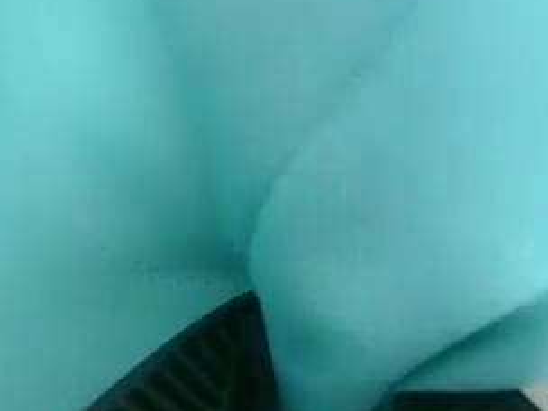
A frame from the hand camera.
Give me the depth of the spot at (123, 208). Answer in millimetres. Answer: 137 millimetres
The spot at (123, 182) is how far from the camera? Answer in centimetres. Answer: 13.7 centimetres
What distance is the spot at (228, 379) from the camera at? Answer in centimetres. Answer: 11.1 centimetres
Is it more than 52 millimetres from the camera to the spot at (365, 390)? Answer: yep
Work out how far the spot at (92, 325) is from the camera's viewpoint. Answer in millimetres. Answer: 138 millimetres
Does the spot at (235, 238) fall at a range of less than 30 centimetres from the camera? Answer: yep
